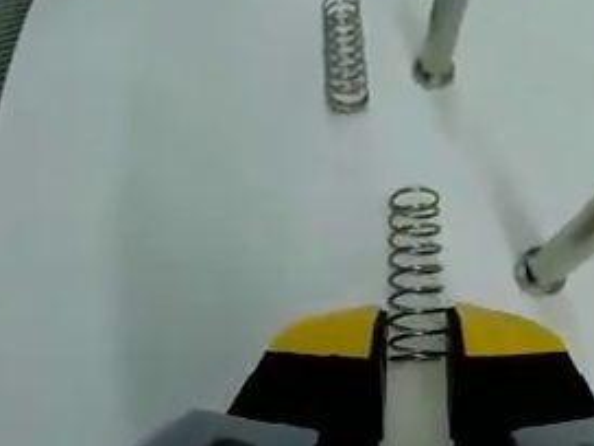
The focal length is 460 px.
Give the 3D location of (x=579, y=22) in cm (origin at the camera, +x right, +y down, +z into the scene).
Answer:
(13.2, -9.1, 17.3)

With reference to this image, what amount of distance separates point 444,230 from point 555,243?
3.8 cm

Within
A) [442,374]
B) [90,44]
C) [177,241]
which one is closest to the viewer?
[442,374]

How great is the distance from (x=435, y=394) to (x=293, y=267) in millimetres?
56

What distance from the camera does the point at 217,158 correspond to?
0.518ft

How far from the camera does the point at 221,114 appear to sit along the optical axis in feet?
0.543

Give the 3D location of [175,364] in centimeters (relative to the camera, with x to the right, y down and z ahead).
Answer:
(-3.7, 4.3, 13.2)

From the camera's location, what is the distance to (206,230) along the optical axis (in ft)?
0.485

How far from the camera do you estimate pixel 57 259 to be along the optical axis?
147mm

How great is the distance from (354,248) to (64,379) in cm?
10.5

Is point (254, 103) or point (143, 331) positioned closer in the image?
point (143, 331)

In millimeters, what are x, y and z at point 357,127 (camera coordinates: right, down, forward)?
(21, -33, 159)

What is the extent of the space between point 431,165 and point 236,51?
9.1 cm

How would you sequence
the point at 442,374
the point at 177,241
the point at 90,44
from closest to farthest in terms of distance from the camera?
the point at 442,374 < the point at 177,241 < the point at 90,44

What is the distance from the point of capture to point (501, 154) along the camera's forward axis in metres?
0.150

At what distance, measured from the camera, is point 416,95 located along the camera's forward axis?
16.3cm

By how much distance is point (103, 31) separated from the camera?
0.190 m

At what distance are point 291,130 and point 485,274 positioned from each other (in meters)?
0.081

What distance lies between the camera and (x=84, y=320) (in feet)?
0.454

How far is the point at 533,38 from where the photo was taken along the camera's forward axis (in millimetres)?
170

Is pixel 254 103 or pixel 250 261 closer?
pixel 250 261

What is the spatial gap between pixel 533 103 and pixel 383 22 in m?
0.072

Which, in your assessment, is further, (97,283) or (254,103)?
(254,103)
